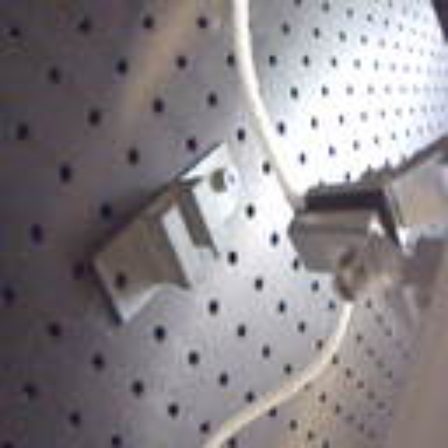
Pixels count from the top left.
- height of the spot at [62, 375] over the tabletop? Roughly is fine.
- Its height is 0cm.
